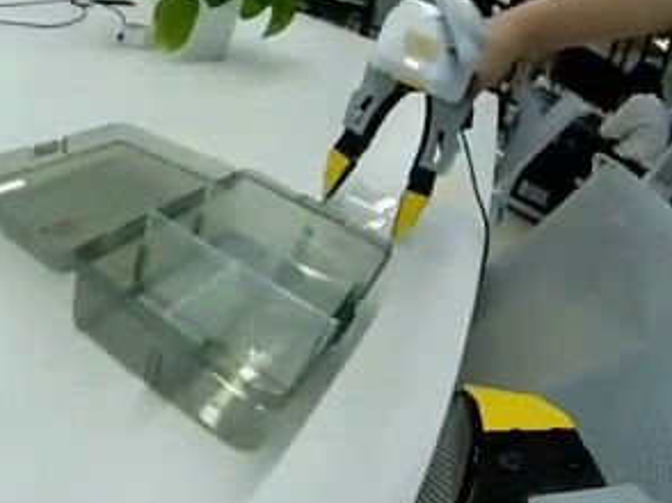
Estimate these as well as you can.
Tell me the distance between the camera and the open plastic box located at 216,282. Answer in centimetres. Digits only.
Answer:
23.5
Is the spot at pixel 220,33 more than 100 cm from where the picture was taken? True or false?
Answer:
false
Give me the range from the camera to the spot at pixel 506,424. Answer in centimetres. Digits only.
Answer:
10.2
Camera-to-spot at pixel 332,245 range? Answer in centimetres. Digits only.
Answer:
31.9
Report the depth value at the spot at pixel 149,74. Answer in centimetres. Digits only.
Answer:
56.7
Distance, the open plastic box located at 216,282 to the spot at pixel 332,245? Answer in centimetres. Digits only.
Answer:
10.4
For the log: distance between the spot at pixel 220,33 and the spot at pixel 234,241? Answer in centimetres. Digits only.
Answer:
51.6
